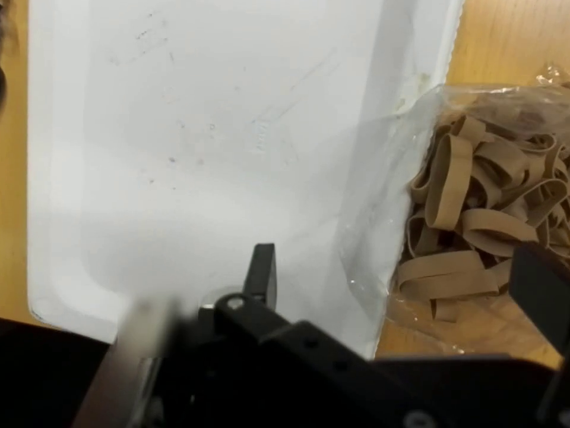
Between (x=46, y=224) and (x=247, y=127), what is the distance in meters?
0.171

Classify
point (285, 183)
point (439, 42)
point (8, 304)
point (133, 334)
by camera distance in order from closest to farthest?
1. point (133, 334)
2. point (439, 42)
3. point (285, 183)
4. point (8, 304)

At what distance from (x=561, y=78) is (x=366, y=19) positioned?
0.214m

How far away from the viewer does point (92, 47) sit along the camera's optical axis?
0.301 meters

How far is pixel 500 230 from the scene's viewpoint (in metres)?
0.237

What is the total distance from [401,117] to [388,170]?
1.27 inches

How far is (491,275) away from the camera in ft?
0.816

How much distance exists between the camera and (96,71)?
30.5 centimetres

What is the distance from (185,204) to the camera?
1.019ft

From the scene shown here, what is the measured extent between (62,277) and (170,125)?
146 mm

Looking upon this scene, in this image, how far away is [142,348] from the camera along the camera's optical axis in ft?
0.331

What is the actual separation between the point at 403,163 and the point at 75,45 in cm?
23.0

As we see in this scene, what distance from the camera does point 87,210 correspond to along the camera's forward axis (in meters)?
0.329

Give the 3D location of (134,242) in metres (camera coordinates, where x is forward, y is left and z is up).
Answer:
(0.325, 0.108, -0.020)

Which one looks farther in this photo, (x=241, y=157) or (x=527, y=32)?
(x=527, y=32)

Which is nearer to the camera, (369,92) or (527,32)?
(369,92)

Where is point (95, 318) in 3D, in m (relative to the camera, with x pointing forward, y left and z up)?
(0.335, 0.140, -0.077)

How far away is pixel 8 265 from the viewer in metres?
0.561

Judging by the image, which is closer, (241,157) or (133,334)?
(133,334)

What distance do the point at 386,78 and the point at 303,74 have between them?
5.2 centimetres

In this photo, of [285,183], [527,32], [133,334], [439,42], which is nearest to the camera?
[133,334]

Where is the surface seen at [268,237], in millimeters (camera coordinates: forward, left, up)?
(299, 11, -16)

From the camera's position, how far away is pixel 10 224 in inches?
21.50
